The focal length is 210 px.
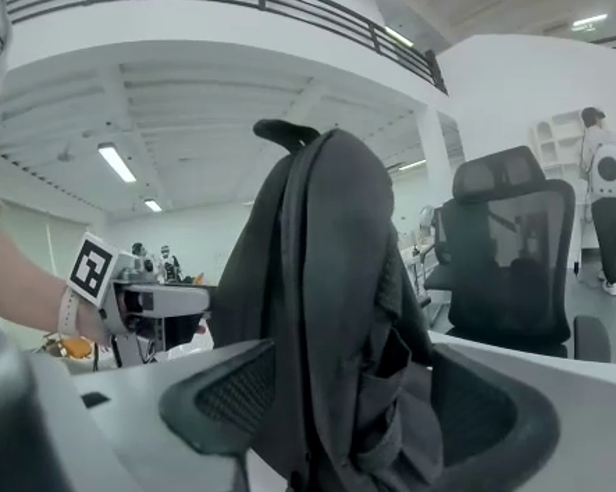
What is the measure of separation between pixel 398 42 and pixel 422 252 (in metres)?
3.15

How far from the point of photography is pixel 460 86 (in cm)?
217.9

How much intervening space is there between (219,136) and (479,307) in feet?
10.53

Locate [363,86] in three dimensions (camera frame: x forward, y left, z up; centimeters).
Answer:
(173.7, -50.0, 161.5)

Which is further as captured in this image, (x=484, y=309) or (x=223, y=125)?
(x=223, y=125)

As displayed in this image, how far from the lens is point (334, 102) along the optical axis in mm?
2279

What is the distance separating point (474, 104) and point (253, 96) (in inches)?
120.96

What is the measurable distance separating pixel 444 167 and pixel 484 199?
2093 mm

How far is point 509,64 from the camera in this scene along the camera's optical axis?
4.673ft

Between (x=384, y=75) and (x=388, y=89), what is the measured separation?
0.16 metres

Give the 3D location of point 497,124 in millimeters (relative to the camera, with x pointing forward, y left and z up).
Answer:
(1883, -2544, 1696)

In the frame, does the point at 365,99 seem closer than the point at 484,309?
No

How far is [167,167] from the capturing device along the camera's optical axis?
2965 millimetres

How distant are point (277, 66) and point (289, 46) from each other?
18.3 cm

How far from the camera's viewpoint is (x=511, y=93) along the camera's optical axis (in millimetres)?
1569

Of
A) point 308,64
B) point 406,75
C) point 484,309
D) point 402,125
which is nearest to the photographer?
point 484,309

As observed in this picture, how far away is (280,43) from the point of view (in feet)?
3.98

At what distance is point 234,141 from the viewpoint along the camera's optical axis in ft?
9.21

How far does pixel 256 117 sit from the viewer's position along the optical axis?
2346 mm

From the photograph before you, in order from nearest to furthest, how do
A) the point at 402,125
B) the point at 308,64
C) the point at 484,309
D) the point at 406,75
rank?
the point at 484,309 → the point at 308,64 → the point at 406,75 → the point at 402,125

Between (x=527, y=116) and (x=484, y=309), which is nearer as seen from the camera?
(x=484, y=309)

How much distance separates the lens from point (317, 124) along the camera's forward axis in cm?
283.7

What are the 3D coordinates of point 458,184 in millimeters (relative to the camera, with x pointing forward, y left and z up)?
(677, -591, 246)
